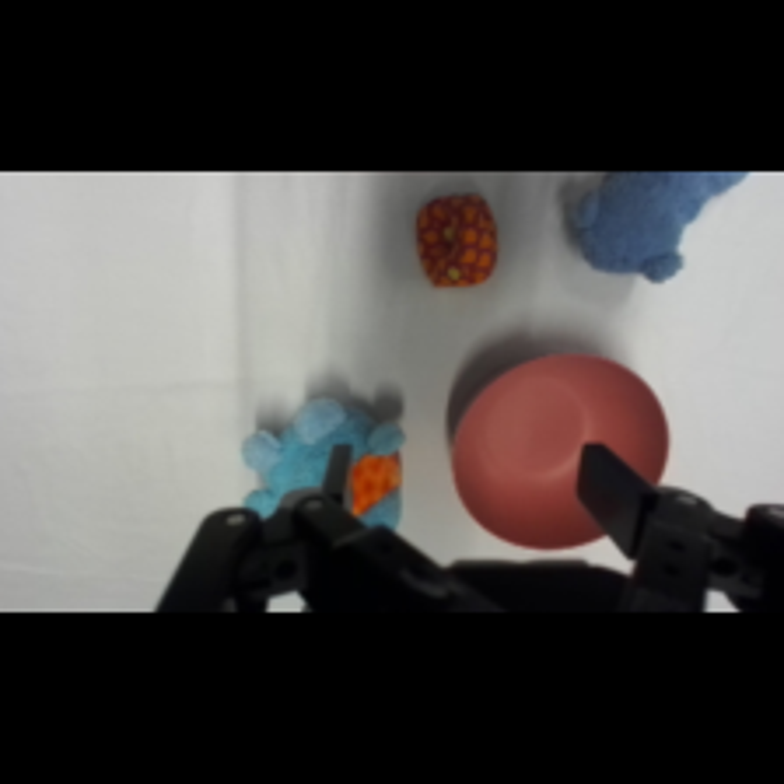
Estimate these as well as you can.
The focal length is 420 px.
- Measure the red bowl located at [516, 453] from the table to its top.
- Approximately 5.4 cm
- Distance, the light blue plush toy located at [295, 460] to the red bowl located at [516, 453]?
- Approximately 20.9 cm
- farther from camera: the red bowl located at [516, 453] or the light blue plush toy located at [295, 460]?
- The red bowl
